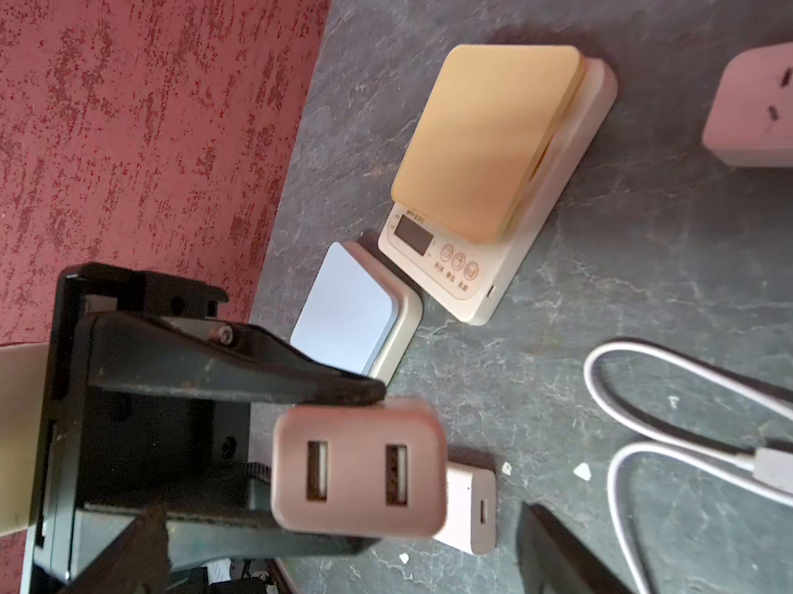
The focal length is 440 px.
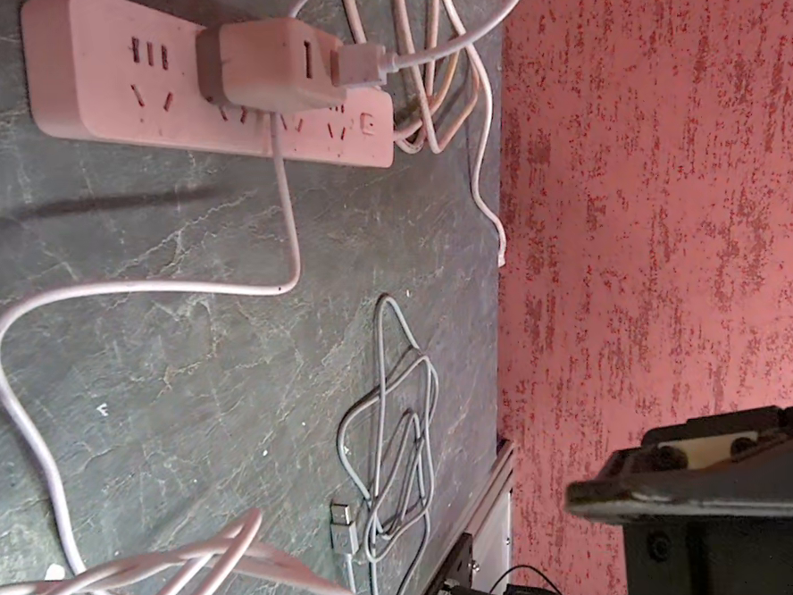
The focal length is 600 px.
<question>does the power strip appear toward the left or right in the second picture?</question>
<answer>left</answer>
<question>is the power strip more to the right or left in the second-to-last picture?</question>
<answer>right</answer>
